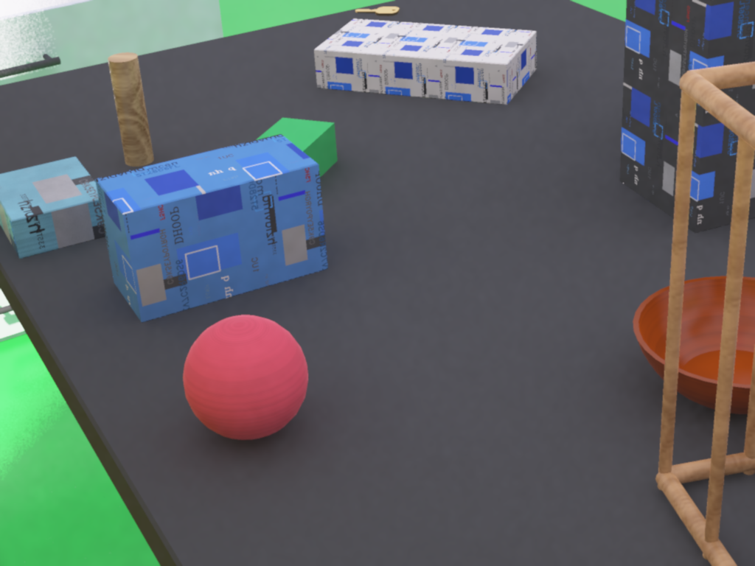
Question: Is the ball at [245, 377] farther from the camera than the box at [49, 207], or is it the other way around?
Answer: the box

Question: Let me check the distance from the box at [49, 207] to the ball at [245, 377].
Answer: 12.3 inches

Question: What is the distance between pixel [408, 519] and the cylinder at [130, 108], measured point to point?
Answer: 19.8 inches

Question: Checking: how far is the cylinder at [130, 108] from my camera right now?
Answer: 39.3 inches

